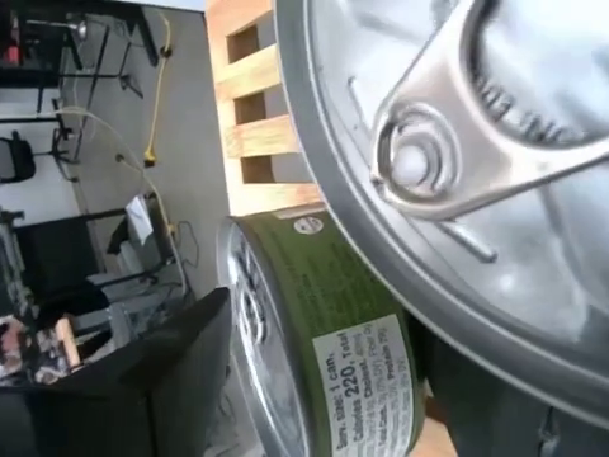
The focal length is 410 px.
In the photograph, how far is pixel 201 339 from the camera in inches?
2.81

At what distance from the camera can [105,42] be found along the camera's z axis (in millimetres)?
2889

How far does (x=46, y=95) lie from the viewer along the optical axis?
3727mm

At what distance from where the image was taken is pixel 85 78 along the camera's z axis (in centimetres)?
332.3

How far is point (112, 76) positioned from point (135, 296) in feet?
5.200

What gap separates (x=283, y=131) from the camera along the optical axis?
0.539 feet

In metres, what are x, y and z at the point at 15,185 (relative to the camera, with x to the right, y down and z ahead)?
(-2.740, -0.403, 3.769)

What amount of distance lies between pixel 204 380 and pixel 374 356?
4.4cm

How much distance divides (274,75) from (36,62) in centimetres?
413.8

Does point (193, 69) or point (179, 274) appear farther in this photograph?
point (179, 274)

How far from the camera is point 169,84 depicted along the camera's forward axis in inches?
90.69

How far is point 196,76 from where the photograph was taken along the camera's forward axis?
2.073 m

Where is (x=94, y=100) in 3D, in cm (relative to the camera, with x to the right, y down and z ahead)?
(-172.1, -104.3, 329.0)

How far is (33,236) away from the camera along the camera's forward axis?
2.519 meters

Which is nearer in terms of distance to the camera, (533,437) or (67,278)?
(533,437)

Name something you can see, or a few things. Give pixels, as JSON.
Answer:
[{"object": "tin lid", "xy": [541, 165]}]

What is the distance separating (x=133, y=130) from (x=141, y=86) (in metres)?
0.342

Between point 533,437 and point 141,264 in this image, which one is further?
point 141,264
